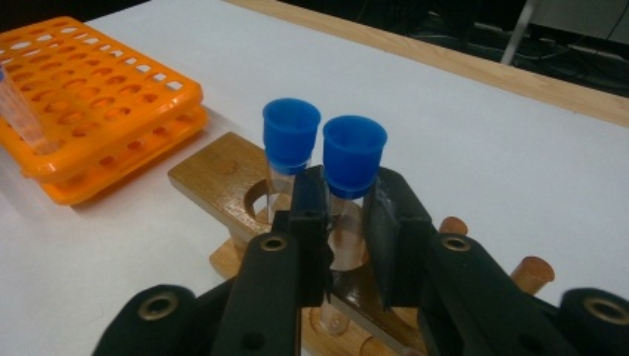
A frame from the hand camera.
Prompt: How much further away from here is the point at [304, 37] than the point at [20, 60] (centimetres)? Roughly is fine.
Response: The point at [304, 37] is farther by 13 cm.

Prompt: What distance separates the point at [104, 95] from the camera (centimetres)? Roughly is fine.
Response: Close to 24 cm.

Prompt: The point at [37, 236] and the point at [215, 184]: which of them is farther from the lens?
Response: the point at [37, 236]

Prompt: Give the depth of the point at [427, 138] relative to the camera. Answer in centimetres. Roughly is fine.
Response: 27 cm from the camera.

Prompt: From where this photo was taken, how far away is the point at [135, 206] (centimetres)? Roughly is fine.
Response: Estimated at 23 cm.

